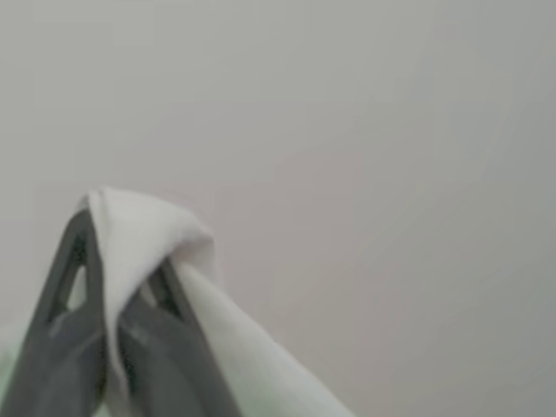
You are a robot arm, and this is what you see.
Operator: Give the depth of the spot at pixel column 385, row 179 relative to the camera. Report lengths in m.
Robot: Approx. 0.468 m
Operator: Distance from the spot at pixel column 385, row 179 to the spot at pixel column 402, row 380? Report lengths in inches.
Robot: Approx. 5.7 in
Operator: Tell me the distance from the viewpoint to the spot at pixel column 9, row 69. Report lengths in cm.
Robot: Approx. 28.9 cm
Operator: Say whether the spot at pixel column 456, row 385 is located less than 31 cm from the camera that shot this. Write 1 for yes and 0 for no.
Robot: 0
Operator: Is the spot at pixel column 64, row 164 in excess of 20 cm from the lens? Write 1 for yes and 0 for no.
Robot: 1
